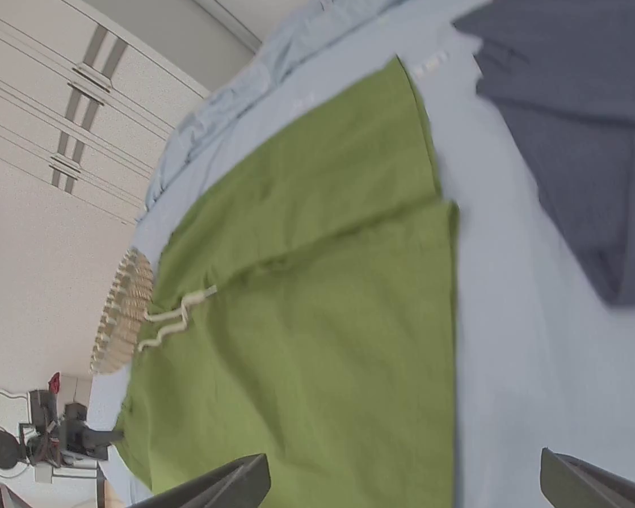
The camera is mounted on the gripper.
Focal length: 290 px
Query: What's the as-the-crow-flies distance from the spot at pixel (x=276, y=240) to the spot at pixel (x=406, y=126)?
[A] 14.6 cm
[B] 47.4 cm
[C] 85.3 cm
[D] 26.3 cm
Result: A
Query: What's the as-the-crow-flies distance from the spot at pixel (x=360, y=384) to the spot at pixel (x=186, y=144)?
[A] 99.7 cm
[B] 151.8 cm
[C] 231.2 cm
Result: A
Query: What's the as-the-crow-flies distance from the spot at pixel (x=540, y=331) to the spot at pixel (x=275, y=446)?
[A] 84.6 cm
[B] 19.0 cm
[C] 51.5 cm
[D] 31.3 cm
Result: B
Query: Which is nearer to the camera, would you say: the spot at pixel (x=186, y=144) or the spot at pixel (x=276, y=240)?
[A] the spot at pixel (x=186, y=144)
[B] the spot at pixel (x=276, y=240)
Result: B
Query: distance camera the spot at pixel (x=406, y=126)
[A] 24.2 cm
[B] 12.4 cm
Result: A
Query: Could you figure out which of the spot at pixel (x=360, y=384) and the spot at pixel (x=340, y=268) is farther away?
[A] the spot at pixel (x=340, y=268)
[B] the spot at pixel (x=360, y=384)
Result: A
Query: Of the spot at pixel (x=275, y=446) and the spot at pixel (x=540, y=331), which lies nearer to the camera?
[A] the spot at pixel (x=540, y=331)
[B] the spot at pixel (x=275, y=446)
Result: A
